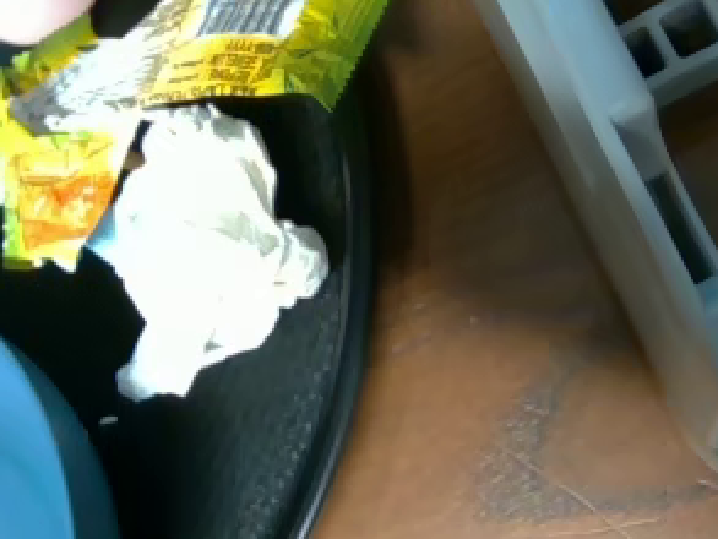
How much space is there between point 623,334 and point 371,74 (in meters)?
0.10

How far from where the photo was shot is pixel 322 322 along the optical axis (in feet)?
0.73

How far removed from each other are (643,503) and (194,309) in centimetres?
12.9

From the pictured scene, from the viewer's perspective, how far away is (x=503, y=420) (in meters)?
0.21

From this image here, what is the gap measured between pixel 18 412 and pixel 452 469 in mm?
142

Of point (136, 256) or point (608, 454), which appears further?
point (136, 256)

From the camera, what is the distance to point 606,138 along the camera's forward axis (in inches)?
4.68

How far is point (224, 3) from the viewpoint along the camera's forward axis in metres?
0.21

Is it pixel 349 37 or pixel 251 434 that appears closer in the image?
pixel 349 37

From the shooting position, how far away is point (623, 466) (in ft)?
0.65

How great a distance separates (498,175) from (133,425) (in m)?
0.13

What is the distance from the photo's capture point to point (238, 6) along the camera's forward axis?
0.21m

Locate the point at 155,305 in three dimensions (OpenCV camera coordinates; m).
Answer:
(-0.058, 0.010, 0.225)

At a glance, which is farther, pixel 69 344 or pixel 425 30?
pixel 69 344

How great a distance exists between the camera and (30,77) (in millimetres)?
245

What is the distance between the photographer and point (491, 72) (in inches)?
9.03

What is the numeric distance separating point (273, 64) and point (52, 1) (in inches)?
3.96

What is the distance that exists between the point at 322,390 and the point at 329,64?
0.09 meters

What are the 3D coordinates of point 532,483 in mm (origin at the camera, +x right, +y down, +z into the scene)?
(46, 56, 206)

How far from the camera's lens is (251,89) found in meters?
0.20

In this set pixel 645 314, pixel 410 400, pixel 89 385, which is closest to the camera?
pixel 645 314

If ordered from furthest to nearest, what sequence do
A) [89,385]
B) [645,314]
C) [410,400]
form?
[89,385]
[410,400]
[645,314]

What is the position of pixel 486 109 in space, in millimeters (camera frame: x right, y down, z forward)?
(36, -45, 228)
